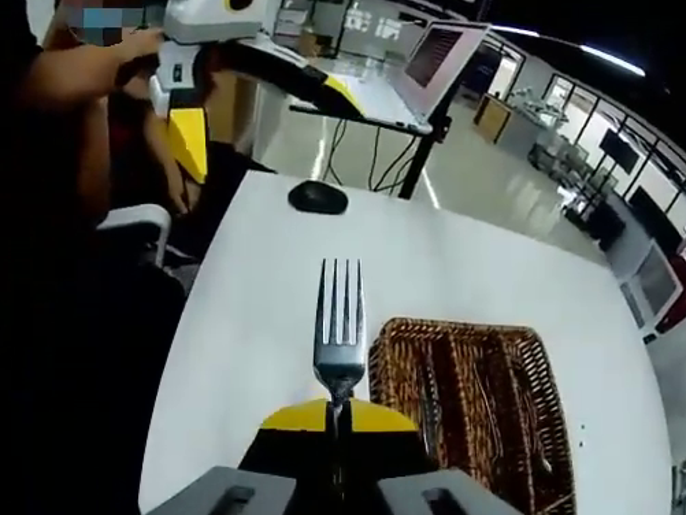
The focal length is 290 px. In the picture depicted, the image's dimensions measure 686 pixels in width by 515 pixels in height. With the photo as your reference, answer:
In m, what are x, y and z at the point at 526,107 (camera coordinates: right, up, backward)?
(3.474, 2.869, -4.113)

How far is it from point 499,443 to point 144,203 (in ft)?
2.52

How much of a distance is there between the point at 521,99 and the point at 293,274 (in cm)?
602.4

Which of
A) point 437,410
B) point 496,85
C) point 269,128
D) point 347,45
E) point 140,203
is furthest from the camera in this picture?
point 347,45

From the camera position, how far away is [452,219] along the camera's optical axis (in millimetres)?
581

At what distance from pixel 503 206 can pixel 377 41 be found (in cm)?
507.3

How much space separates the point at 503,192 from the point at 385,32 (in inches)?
190.07

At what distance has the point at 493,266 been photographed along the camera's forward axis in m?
0.51

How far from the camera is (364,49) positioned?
5416 mm

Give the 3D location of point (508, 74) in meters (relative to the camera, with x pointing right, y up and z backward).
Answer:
(3.568, 3.957, -4.524)

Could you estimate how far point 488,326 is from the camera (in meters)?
0.33

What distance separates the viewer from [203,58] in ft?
0.53

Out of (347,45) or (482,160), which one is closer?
(482,160)

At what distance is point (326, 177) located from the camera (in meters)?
2.18

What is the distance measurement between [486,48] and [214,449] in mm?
7150

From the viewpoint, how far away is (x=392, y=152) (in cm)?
291.1

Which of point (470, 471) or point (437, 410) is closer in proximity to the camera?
point (470, 471)

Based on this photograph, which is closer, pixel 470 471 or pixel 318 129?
pixel 470 471

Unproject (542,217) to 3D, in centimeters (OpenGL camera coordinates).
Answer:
(251.4, 53.6, -298.6)

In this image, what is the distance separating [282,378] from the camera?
11.03 inches

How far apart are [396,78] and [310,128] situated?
7.682ft

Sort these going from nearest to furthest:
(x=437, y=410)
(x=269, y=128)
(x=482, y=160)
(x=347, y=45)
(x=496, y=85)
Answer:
(x=437, y=410) → (x=269, y=128) → (x=482, y=160) → (x=496, y=85) → (x=347, y=45)

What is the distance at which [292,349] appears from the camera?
306 mm
